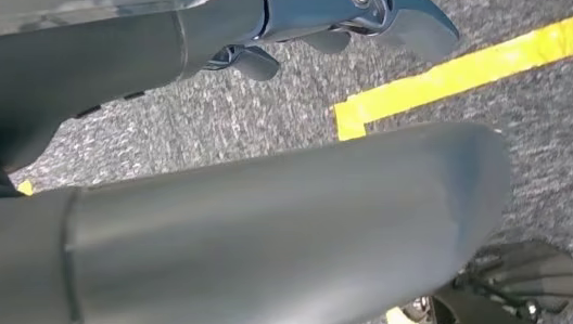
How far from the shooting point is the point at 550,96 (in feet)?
0.88

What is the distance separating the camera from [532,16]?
0.891 ft

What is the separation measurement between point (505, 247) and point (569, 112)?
0.09 m

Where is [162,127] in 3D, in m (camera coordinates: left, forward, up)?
(0.105, 0.414, 0.030)

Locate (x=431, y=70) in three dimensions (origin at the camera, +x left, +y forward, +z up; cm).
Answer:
(-9.7, 30.3, 6.1)

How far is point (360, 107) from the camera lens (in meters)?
0.33

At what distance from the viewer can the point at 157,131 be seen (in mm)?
416

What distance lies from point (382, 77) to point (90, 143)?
0.932 feet

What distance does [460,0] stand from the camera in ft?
0.96

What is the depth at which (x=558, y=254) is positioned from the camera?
0.27 meters

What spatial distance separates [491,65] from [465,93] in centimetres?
2.4

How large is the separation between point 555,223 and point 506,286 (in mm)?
50

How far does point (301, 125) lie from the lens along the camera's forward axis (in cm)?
35.1

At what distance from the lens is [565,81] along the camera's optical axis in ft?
0.87

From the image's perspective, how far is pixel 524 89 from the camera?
0.28m

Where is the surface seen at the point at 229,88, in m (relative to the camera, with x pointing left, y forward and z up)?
(0.044, 0.380, 0.059)
